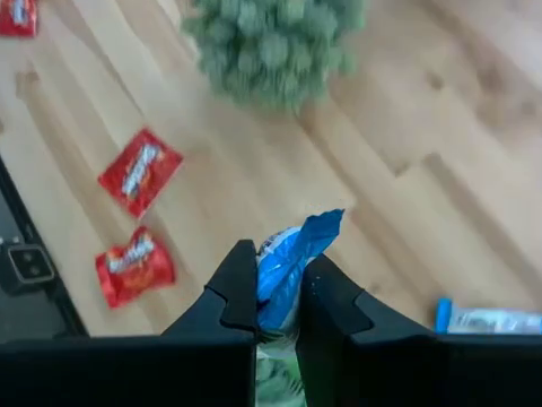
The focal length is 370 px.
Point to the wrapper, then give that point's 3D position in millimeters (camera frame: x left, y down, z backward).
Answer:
(318,226), at (-11, 5, -86)

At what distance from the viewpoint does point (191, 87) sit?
402 mm

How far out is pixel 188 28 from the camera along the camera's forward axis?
29.0cm

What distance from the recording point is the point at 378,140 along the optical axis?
0.36m

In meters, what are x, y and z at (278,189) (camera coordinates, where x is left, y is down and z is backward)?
(-0.007, -0.014, -0.373)

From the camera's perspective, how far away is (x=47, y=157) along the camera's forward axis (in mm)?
428

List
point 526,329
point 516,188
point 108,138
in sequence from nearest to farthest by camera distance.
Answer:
point 526,329, point 516,188, point 108,138

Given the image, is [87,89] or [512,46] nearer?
[512,46]

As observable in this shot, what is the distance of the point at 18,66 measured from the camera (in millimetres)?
450

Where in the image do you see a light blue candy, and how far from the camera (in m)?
(287, 262), 0.089 m

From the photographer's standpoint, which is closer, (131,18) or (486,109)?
(486,109)

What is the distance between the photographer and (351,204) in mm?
359

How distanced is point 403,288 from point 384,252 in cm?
3.6

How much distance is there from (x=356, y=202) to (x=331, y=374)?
30.3 centimetres

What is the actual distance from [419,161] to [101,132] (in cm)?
34.7

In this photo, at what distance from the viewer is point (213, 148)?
39.0 centimetres

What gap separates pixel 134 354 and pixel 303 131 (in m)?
0.35

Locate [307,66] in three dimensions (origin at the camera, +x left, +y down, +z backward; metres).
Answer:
(-0.027, -0.103, -0.276)

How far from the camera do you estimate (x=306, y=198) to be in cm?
36.7
